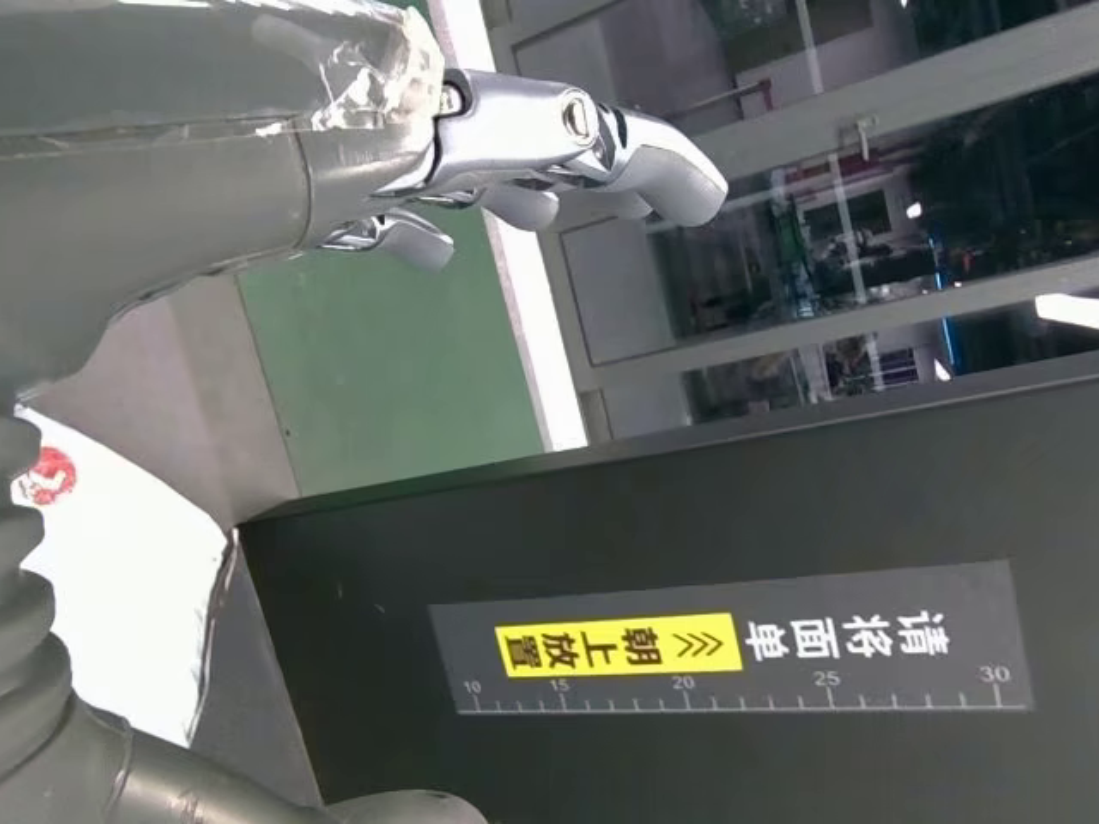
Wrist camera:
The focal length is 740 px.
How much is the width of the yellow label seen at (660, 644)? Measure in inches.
0.8 inches
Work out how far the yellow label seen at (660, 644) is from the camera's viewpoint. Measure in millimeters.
267 millimeters
